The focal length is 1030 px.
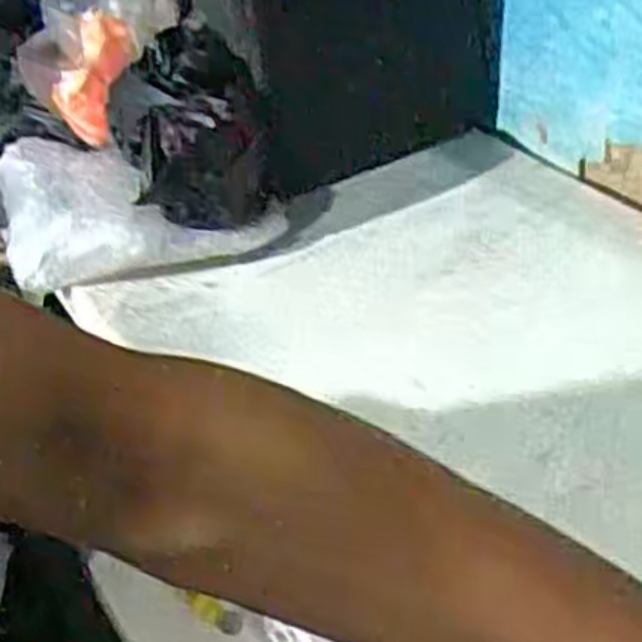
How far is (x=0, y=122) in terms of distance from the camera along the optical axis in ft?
2.915

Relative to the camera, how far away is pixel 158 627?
107.1 cm

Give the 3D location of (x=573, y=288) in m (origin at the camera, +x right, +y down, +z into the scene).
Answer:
(0.180, -0.023, 0.752)

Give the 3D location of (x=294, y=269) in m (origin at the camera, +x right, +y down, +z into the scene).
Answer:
(-0.020, -0.039, 0.777)

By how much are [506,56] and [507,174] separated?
96 millimetres

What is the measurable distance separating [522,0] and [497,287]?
23.0 centimetres

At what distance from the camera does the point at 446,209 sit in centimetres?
81.8

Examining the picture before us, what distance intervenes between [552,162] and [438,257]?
169 mm

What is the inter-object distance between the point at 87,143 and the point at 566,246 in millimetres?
384

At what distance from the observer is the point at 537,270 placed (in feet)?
2.524

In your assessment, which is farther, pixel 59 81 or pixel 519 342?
pixel 59 81

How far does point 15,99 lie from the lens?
34.79 inches

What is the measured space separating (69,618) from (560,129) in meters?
0.705

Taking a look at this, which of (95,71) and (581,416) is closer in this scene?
(581,416)

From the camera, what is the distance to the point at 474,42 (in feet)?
2.733

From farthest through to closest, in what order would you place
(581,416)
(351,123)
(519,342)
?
(351,123), (519,342), (581,416)

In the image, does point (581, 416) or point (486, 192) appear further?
point (486, 192)

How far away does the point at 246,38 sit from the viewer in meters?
0.863

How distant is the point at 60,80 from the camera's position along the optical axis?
821 mm

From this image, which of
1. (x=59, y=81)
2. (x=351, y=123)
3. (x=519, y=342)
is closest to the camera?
(x=519, y=342)

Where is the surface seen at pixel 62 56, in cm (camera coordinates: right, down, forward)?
(-21.3, -21.8, 84.1)

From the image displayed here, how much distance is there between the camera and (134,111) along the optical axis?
2.552 feet

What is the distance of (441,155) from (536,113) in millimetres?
85
